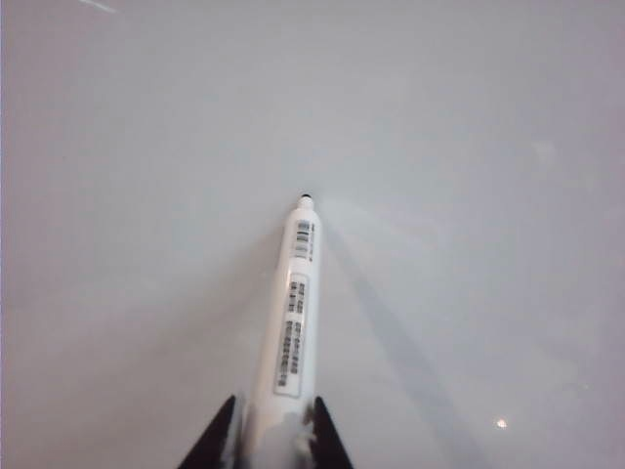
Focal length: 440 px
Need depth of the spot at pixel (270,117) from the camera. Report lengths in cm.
20 centimeters.

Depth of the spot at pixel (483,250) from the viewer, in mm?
179 millimeters.

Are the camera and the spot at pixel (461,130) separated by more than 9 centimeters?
Yes.

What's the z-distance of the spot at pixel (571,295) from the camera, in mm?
167 millimeters.

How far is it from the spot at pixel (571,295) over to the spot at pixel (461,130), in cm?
7 centimeters.

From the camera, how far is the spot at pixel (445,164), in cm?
18 centimeters.

